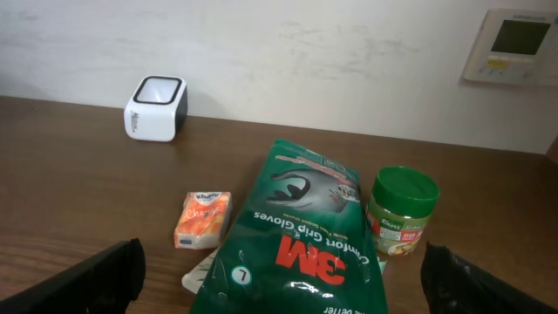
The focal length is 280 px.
Determine how far the end effector tips are from the green packet at [295, 262]. No need to be exact.
137mm.

which way to nudge the arm for the orange packet at [200, 228], left or right
Left.

How far must the jaws travel forward to reach the level of the orange packet at [200, 228]? No need to be exact.
173mm.

